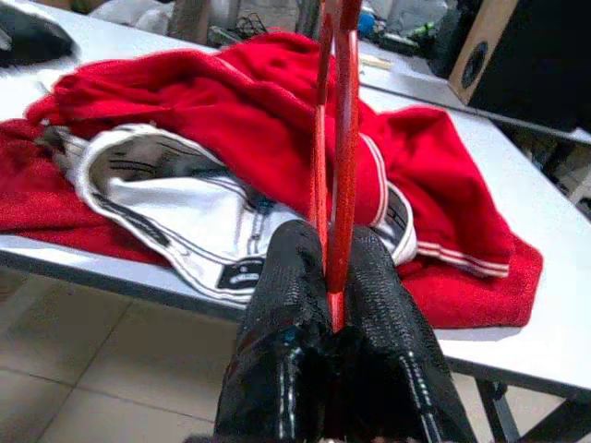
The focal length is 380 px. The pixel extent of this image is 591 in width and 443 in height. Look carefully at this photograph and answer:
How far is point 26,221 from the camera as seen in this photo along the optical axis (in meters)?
0.256

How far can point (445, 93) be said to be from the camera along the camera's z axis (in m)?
0.940

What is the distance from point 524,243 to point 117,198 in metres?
0.365

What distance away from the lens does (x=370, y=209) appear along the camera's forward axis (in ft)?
0.825

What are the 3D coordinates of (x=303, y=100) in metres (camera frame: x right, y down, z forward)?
(0.007, -0.087, 0.281)

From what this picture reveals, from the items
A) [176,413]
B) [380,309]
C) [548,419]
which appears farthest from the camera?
[176,413]

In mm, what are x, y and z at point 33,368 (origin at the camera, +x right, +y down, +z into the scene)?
(-607, 356, 878)

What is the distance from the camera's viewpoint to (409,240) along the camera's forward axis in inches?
10.26

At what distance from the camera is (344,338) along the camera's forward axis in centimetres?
6.0

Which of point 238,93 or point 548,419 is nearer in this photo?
point 238,93

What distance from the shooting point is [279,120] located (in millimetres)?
271

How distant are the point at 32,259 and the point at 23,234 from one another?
0.022 metres

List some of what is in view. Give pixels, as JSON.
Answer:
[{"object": "hanger", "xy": [343, 138]}]

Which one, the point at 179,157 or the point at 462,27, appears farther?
the point at 462,27

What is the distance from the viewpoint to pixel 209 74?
0.289 meters

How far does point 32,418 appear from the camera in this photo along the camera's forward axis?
0.810 m

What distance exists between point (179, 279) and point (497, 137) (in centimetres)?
71.6

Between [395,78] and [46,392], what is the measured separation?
111.4 cm
